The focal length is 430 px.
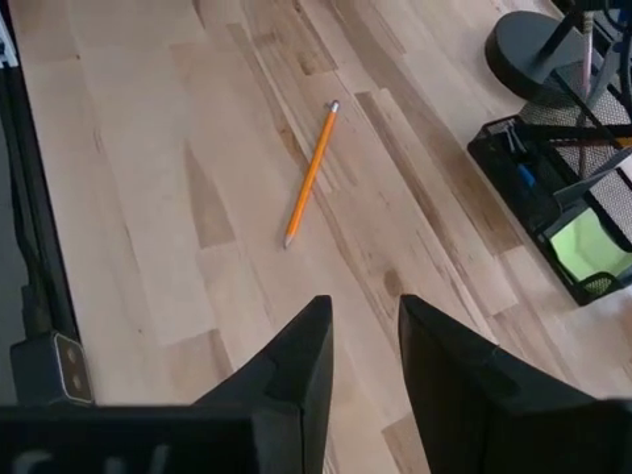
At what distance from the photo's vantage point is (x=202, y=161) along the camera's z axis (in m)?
0.408

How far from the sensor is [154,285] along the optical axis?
34.8 cm

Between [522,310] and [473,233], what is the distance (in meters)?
0.085

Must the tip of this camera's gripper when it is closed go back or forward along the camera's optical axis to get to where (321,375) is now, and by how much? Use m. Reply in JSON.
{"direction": "back", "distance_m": 0.031}

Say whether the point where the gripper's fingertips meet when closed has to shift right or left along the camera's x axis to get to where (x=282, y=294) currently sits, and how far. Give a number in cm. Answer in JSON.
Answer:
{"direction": "left", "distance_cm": 4.2}

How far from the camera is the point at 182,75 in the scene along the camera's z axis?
45.1 centimetres

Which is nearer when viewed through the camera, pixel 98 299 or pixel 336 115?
pixel 98 299

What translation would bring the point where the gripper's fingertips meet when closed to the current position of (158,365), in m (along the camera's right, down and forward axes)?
(-0.131, 0.077, 0.214)

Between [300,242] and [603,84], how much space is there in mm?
333

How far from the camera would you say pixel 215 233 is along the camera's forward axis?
0.378m

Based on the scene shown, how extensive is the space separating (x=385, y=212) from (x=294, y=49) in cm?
22.9

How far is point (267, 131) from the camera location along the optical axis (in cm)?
43.8

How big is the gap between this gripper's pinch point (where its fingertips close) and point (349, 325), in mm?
259

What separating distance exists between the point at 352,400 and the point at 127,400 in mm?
165

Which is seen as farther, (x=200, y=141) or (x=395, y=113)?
(x=395, y=113)

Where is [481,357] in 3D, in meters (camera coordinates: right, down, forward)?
(0.027, 0.020, 0.070)

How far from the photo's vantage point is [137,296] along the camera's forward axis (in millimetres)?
342

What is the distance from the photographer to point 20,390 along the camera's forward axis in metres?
0.255

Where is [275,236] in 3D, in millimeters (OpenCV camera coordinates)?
(-35, -1, 386)

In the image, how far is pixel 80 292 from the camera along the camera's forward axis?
33.6 centimetres

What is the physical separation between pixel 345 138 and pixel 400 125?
0.229 ft

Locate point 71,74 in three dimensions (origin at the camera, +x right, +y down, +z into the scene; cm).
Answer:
(-24.0, -16.0, 42.7)

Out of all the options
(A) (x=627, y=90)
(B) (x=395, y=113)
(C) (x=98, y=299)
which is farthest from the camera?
(B) (x=395, y=113)

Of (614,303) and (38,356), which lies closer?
(38,356)

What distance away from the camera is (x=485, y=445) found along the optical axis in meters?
0.060

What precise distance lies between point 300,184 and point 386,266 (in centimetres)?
11.3

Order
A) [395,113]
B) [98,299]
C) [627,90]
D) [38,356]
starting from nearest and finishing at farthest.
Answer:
[38,356], [98,299], [627,90], [395,113]
